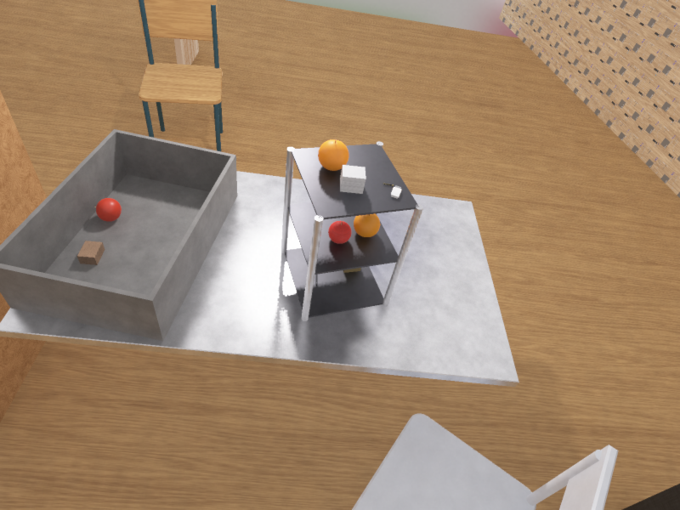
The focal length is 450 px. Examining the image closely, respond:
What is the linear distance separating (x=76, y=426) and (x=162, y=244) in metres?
0.882

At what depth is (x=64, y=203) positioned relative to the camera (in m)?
1.253

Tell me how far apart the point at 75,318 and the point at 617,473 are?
209.1cm

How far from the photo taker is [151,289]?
4.082 feet

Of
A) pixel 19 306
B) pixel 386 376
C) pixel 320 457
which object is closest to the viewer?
pixel 19 306

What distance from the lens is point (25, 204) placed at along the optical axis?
166.4 cm

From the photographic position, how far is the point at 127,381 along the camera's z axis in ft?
6.029

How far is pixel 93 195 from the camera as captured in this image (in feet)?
4.546

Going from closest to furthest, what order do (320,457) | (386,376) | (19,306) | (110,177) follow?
(19,306) → (110,177) → (320,457) → (386,376)

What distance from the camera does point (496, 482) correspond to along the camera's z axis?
4.314ft

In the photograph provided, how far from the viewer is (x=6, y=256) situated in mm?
1080

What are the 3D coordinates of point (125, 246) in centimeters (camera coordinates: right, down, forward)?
(-63.7, -2.6, 133.6)

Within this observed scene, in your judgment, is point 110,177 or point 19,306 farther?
point 110,177

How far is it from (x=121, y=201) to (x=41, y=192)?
1.778 feet

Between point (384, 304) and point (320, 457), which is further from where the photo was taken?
point (320, 457)

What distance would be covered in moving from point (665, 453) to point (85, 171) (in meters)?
2.505

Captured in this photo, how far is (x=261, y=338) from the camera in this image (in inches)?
46.84

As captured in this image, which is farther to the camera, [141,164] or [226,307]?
[141,164]

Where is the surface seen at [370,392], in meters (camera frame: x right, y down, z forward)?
(0.131, 0.596, 1.953)

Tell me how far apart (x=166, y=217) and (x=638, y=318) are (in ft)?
8.114

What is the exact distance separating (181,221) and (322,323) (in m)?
0.577

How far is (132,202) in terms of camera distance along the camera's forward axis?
1.463 meters

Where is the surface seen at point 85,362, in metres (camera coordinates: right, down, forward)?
(-1.056, 0.446, 1.867)
